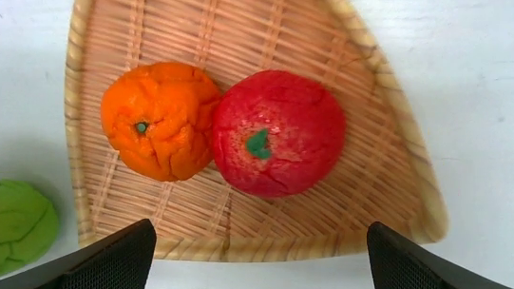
* **TCP-closest the green apple at <8, 225> or the basket at <409, 171>:** The basket.
